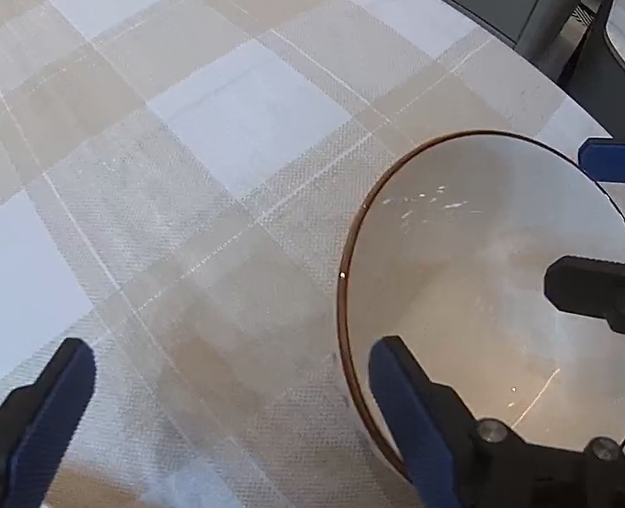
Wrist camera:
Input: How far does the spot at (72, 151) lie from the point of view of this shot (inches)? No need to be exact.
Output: Close to 7 inches.
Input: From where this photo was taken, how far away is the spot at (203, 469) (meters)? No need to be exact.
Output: Close to 0.14 meters.
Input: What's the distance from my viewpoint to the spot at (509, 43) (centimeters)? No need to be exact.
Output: Around 46 centimeters.
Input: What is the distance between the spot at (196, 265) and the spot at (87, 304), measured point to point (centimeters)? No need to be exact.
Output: Best guess: 5 centimeters.
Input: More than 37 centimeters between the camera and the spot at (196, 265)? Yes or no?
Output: no
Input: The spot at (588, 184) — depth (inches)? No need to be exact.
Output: It's 5 inches away.
